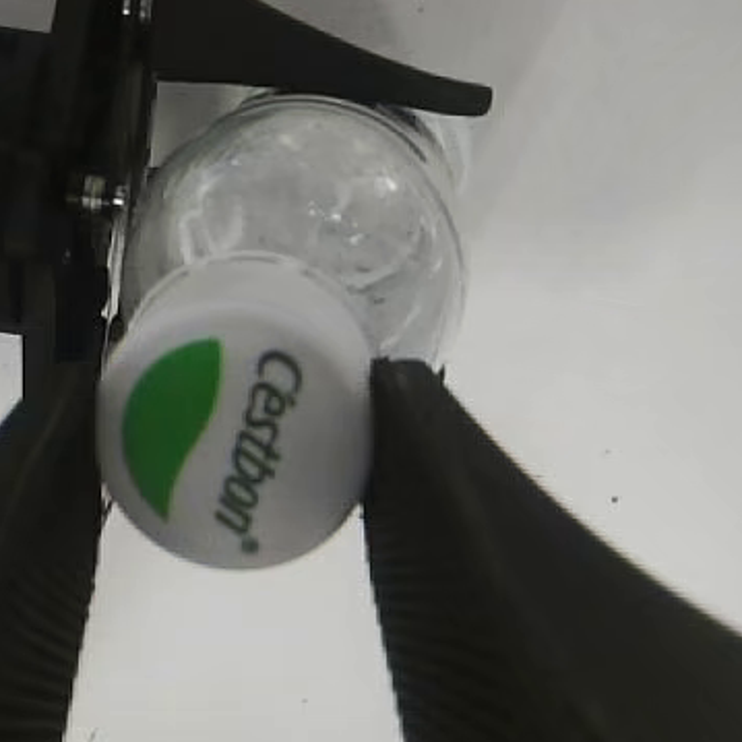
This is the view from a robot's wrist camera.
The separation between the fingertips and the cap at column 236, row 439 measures 11 millimeters.
